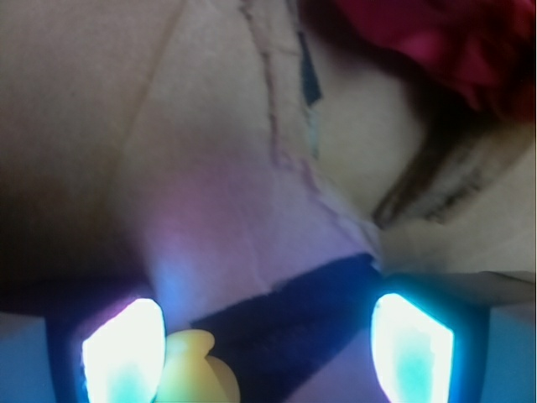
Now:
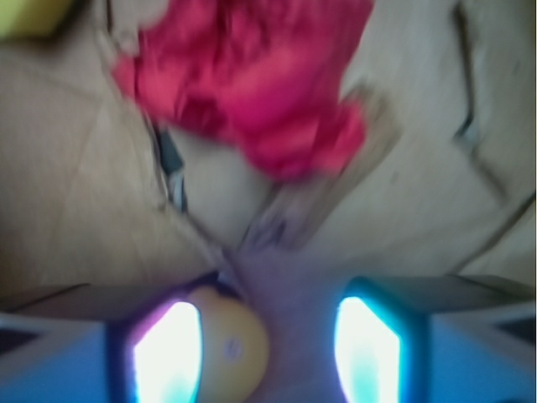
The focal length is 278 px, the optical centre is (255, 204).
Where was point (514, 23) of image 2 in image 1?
out of view
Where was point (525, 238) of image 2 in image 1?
out of view
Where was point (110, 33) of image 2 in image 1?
out of view
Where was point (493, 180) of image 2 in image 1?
out of view
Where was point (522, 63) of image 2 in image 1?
out of view
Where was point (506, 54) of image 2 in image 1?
out of view
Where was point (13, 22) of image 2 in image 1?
out of view
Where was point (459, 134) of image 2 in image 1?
out of view
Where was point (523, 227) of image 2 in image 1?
out of view
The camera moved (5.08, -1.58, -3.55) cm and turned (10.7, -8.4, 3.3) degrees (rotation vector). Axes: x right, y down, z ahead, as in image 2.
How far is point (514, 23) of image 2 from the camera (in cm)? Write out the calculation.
Match in image 1: out of view, so can't triangulate
Estimated depth ≈ 8.2 cm
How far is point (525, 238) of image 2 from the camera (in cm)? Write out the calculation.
Match in image 1: out of view, so can't triangulate
Estimated depth ≈ 8.5 cm
